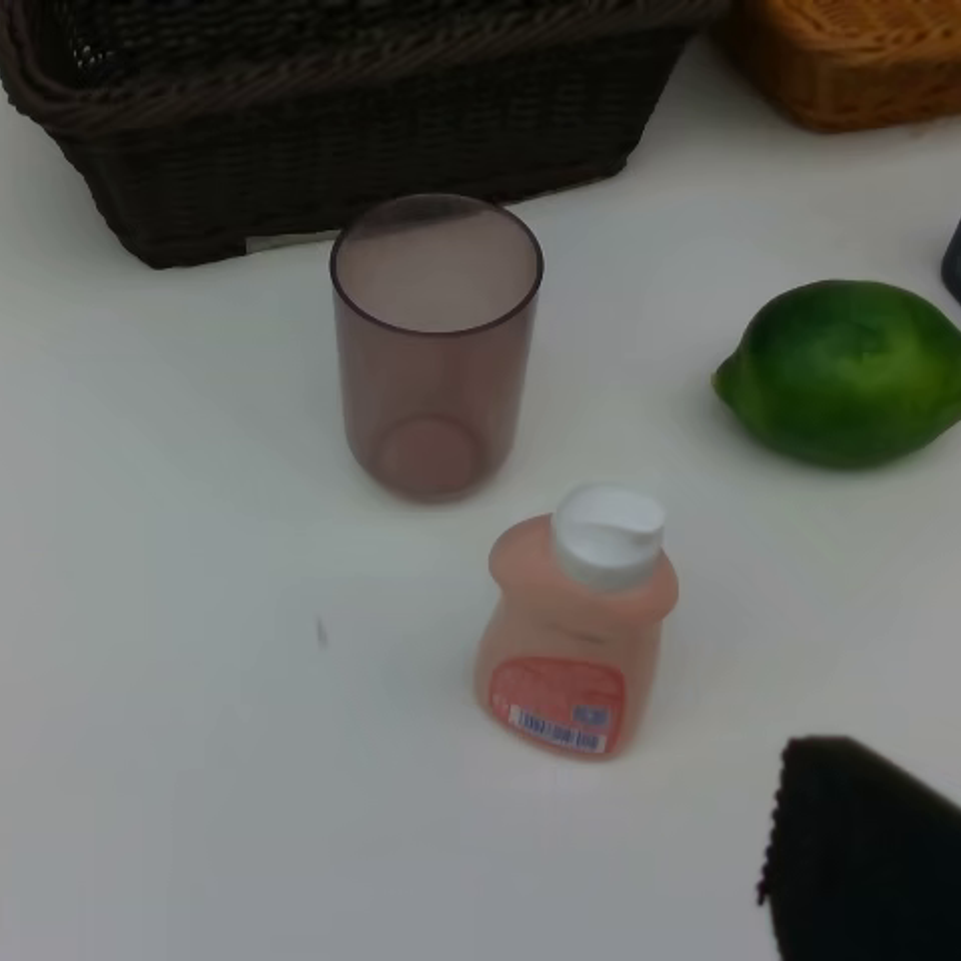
Input: Reading this photo right to left, which comes first, the pink bottle at <577, 627> or the lime at <851, 373>?
Output: the lime
Input: Scanning the image column by column from right to left, which do you reach first, the lime at <851, 373> or the pink bottle at <577, 627>?
Output: the lime
